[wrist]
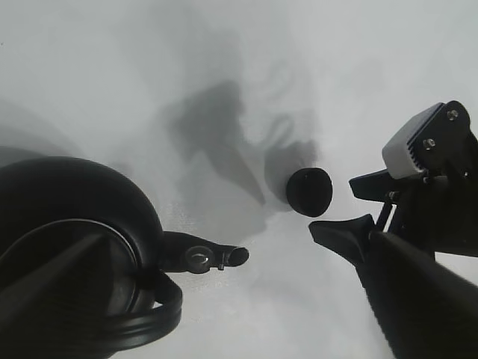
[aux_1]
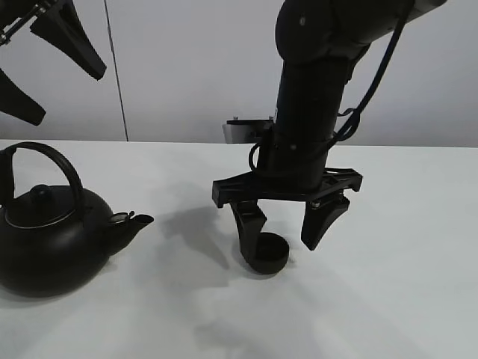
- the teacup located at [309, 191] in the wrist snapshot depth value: 0.378 m
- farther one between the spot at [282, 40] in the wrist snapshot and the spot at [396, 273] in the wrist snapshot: The spot at [282, 40] in the wrist snapshot
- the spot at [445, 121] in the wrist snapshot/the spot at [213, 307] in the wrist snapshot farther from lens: The spot at [213, 307] in the wrist snapshot
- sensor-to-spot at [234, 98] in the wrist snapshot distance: 0.359 m
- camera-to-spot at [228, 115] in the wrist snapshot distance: 0.356 m
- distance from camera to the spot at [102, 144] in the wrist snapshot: 0.292 m
